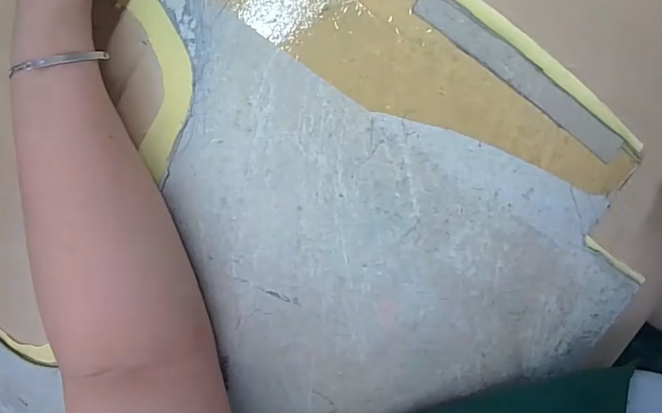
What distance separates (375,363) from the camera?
0.28 meters

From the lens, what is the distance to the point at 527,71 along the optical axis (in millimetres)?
226

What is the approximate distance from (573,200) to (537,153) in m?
0.04

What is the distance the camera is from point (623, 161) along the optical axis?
23.2cm

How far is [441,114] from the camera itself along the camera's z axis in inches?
9.35

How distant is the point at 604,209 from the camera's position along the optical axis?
9.43 inches

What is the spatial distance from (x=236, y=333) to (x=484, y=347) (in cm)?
14.7

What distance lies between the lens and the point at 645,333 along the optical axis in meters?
0.34

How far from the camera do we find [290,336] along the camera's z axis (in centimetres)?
27.6

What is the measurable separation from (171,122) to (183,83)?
0.02 metres

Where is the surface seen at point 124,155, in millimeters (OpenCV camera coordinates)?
(-104, -23, 225)

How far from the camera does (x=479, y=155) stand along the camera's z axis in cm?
24.0

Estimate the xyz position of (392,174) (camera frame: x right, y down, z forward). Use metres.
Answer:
(0.032, -0.016, 0.248)

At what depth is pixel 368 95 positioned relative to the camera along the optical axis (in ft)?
0.78

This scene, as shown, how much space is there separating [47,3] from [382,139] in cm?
18.3

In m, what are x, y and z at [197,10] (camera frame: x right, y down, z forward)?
(-0.073, -0.101, 0.233)

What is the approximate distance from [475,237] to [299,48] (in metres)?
0.14
